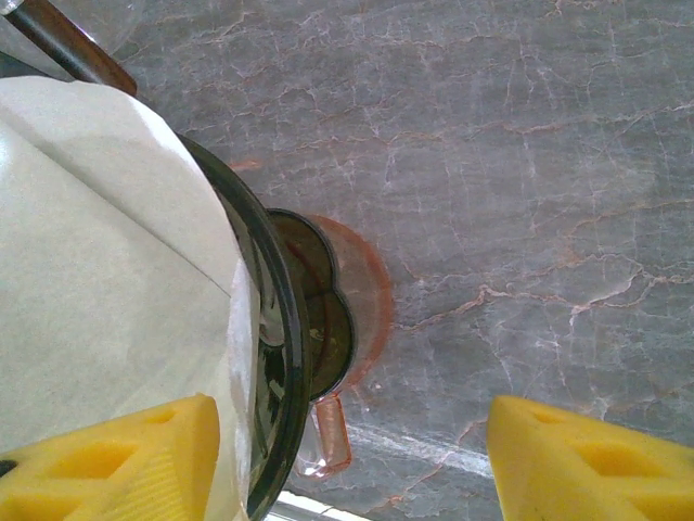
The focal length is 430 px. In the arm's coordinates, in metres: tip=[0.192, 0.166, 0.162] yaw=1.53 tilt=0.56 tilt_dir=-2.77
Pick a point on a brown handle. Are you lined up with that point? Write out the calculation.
Brown handle: pixel (37, 18)
Where the gripper would land: (416, 334)
Gap right in the image ~ -0.173 m
Gap up in the image ~ 0.156 m
Image right, in the arm's axes = (cos(yaw), sin(yaw)) = (cos(1.53), sin(1.53)) = (0.041, 0.999)
Image up, in the arm's axes = (-sin(yaw), cos(yaw)) = (-0.999, 0.041)
Move = gap right * image right + gap up * image up = -0.173 * (0.041, 0.999) + 0.156 * (-0.999, 0.041) = (-0.163, -0.166) m
New position = tip + move = (0.192, 0.166) + (-0.163, -0.166) = (0.029, 0.000) m
Length of the move = sqrt((-0.163)**2 + (-0.166)**2) = 0.233 m
Lined up (within 0.02 m)? 0.233 >= 0.02, so no
